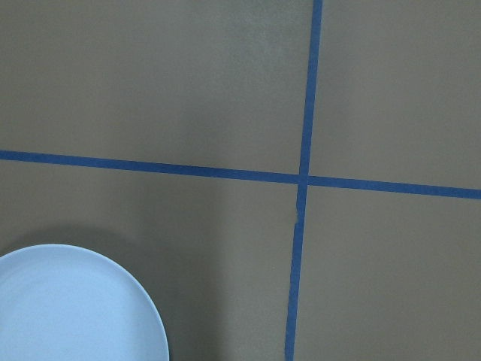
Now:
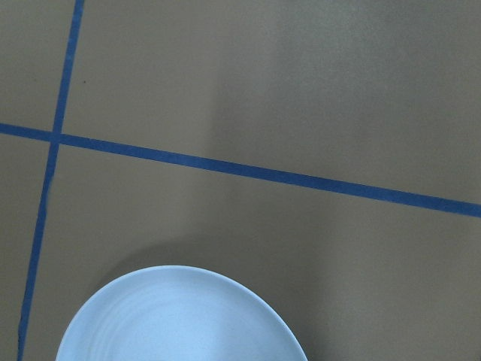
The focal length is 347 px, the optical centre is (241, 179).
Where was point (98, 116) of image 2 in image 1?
out of view
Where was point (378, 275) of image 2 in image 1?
[212, 238]
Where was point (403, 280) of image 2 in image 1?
[230, 239]
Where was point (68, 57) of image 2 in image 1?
out of view
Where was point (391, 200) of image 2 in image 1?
[218, 179]
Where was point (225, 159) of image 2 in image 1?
[88, 156]
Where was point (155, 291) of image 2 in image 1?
[33, 270]
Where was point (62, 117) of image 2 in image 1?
out of view
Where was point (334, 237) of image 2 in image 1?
[178, 211]
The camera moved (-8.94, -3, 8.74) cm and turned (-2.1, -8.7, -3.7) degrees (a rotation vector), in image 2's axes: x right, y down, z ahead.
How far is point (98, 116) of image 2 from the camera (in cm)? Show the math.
In image 1: out of view, so can't triangulate
Depth: about 32.7 cm
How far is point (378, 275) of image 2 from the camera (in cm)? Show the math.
In image 1: (212, 238)
Lens distortion: small
Without the rotation = (212, 238) rotated by (2.1, 8.7, 3.7) degrees = (261, 225)
Parallax in x = 261 - 378 = -117 px
Pixels from centre = 261 - 241 = 20 px
Depth = (focal length * move right - pixels from centre * move ahead) / parallax = (347 * (-8.94) - 20 * 8.74) / (-117) = (-3102.18 - 174.8) / (-117) = -3276.98 / (-117) = 28.0 cm
